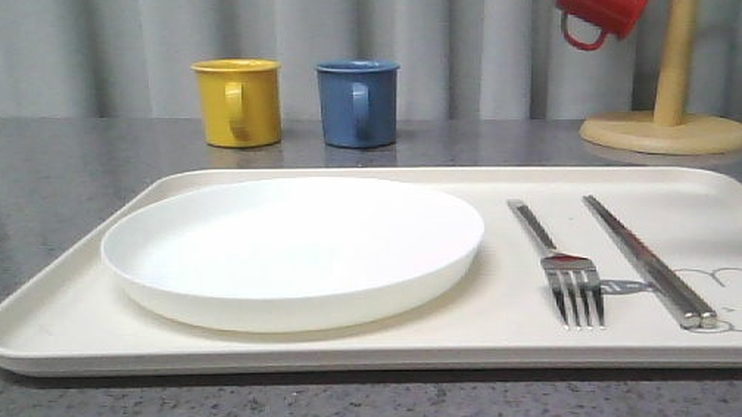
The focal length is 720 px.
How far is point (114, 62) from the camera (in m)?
0.819
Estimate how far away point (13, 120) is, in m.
0.774
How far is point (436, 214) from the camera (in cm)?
41.5
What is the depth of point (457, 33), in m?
0.799
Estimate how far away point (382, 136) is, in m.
0.638
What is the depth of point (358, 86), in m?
0.607
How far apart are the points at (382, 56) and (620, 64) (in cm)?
26.0
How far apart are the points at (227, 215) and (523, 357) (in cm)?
23.5
